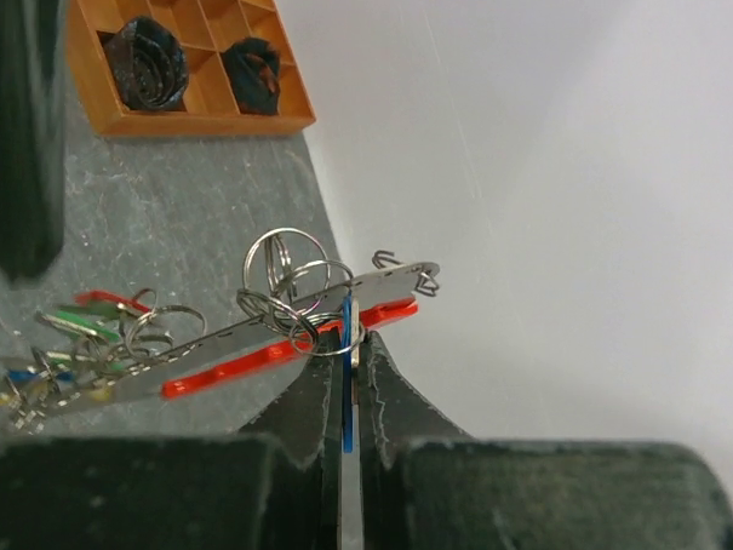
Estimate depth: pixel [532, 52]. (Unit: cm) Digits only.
68

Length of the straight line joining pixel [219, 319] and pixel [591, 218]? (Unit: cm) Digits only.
48

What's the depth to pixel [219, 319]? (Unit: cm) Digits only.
59

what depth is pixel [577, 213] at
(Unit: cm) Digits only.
68

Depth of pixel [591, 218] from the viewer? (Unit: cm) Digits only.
68

